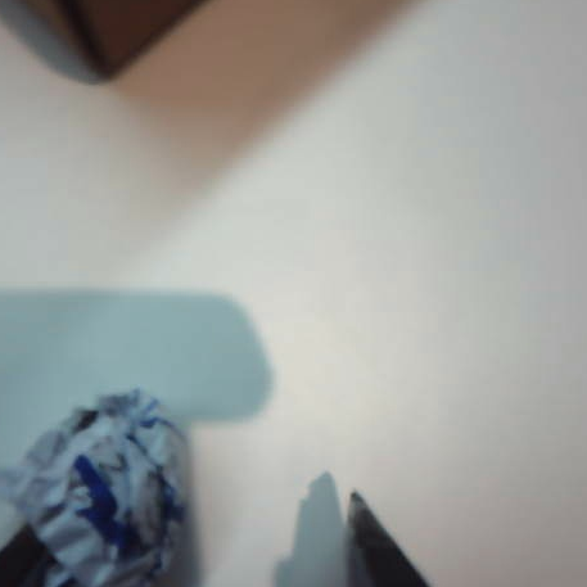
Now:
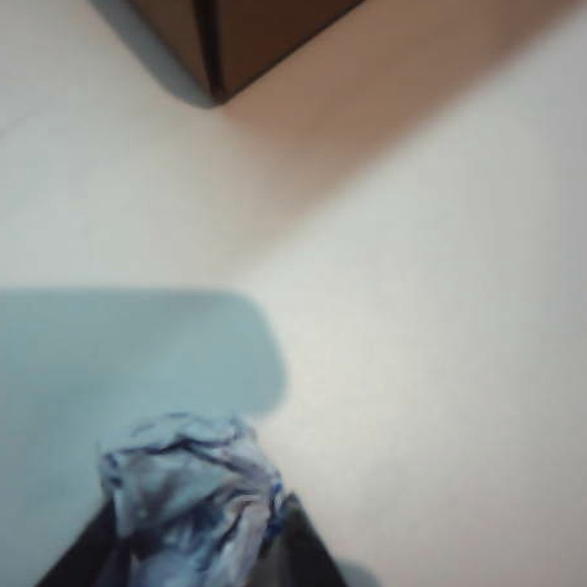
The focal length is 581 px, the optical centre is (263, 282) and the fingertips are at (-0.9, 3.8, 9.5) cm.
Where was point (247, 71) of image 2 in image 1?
[124, 48]
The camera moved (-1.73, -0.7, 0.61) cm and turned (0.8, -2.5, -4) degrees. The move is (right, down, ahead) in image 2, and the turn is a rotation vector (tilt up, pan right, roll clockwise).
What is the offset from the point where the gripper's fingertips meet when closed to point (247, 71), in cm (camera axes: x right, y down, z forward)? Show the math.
Same point in image 1: (124, 48)
Lens distortion: small
Corrected for the turn = (124, 48) rotated by (-0.8, 2.5, 4) degrees = (167, 51)
Parallax in x = 167 − 247 = -80 px
Pixels from centre = 167 − 263 = -96 px
Depth = (focal length × move right − pixels from centre × move ahead) ÷ parallax = (581 × (-1.73) − (-96) × 0.61) ÷ (-80) = (-1005.13 − (-58.56)) ÷ (-80) = -946.57 ÷ (-80) = 11.8 cm
Right of the camera = (x − centre x) × depth ÷ focal length = (247 − 263) × 11.8 ÷ 581 = -0.3 cm
Down from the camera = (y − centre y) × depth ÷ focal length = (71 − 282) × 11.8 ÷ 581 = -4.3 cm
Offset = (right, down, depth) − fingertips = (-0.3, -4.3, 11.8) − (-0.9, 3.8, 9.5) = (0.6, -8.1, 2.3) cm
Would closing now pinch that exact spot? no
